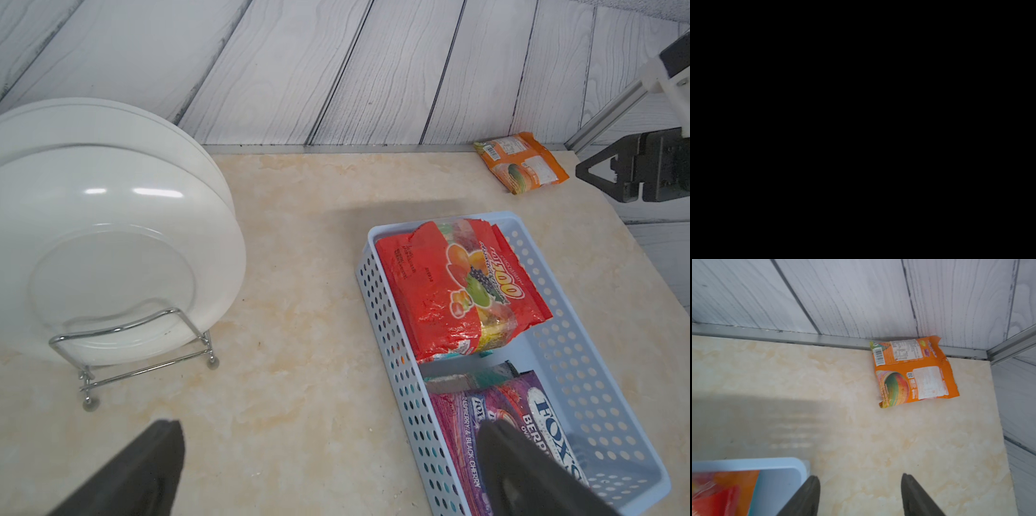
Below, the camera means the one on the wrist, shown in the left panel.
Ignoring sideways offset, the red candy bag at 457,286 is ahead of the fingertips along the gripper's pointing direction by 22.3 cm.
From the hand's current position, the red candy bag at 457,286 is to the right.
